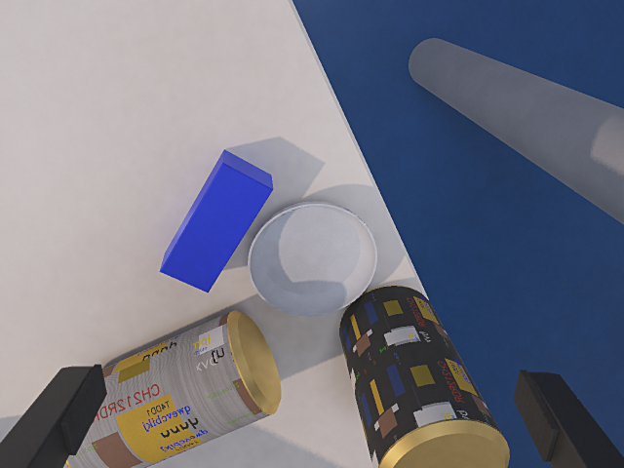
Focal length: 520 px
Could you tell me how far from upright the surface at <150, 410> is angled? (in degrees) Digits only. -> 57
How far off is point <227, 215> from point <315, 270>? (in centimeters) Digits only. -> 7
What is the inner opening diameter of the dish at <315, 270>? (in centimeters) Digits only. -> 7
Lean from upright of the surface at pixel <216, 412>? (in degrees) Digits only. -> 86
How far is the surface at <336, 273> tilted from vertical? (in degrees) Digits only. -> 90
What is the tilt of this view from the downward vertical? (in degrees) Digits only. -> 28
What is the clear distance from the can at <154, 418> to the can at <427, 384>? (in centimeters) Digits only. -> 4
